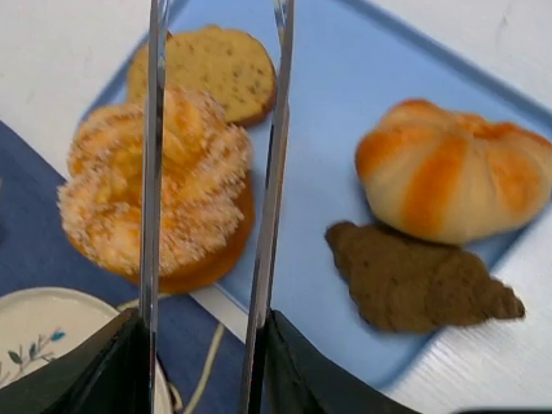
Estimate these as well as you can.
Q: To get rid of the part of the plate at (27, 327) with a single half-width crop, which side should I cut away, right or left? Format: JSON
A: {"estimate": "left"}
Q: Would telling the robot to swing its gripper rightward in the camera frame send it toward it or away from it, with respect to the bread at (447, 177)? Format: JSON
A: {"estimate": "toward it"}
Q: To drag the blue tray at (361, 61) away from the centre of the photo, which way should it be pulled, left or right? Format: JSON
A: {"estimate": "right"}
